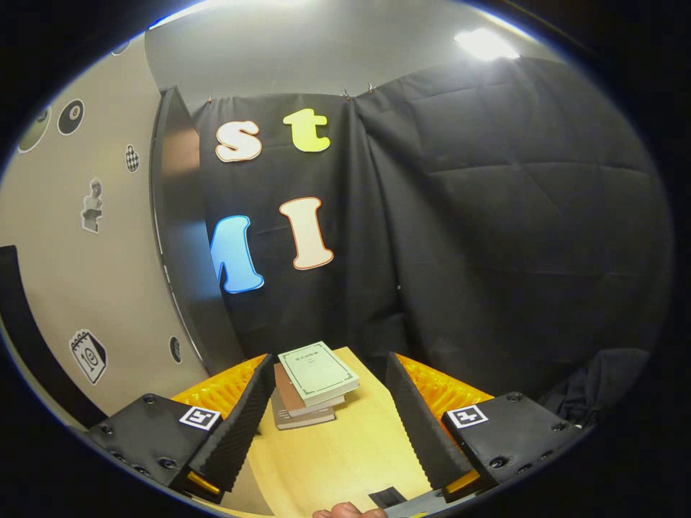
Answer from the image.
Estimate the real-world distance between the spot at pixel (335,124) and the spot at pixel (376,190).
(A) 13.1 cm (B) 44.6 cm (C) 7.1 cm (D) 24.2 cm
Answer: B
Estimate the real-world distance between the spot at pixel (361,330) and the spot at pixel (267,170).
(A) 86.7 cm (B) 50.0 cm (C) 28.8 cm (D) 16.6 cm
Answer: A
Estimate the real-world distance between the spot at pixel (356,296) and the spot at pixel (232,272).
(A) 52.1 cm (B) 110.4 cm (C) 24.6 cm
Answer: A
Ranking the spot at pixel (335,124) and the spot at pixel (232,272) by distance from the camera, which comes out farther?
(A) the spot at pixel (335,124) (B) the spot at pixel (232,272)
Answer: A
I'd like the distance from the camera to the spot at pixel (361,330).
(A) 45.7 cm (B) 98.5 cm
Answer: B
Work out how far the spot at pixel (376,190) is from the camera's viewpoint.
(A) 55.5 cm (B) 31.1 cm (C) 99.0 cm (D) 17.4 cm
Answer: C
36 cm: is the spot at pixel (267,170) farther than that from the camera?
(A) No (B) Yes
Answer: B
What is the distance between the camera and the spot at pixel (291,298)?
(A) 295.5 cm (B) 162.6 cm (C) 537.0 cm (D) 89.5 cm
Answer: D
